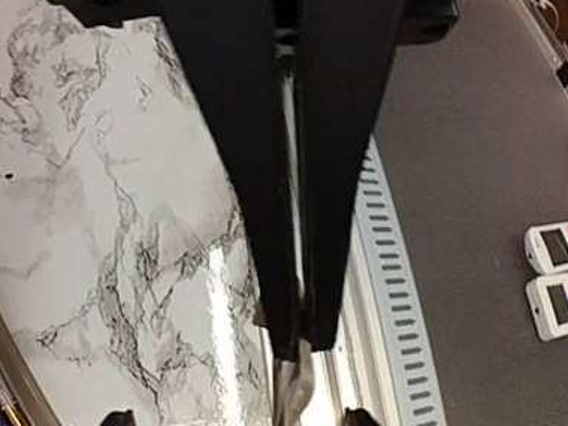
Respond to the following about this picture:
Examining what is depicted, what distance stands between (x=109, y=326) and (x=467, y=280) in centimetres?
27.5

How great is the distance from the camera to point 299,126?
0.081 m

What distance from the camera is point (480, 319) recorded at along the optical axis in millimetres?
380

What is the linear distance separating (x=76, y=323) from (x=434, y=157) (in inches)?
12.98

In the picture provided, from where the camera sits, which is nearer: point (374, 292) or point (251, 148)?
point (251, 148)

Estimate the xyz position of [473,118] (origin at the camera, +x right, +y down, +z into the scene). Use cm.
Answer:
(19.9, -9.5, 49.8)

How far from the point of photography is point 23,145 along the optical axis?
1.008ft

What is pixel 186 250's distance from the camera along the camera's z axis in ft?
1.047

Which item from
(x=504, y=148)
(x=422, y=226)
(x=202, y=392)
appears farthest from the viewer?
(x=504, y=148)

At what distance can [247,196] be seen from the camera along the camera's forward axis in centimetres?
8.3

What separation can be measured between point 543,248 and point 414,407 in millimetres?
197

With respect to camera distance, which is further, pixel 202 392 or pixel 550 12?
pixel 550 12

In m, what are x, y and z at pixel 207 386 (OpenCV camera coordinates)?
(-0.043, 0.102, 0.283)

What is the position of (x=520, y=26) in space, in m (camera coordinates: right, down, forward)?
(0.363, -0.272, 0.671)

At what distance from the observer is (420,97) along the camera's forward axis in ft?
1.578

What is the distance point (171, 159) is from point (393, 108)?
0.221 metres

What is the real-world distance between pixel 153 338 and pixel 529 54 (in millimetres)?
625

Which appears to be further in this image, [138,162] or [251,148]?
[138,162]

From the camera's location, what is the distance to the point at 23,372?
0.751ft

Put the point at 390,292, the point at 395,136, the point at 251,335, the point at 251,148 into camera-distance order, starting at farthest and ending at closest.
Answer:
1. the point at 395,136
2. the point at 390,292
3. the point at 251,335
4. the point at 251,148

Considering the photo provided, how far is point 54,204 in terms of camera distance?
299 mm

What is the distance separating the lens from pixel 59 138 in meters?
0.321

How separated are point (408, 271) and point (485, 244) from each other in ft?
0.305
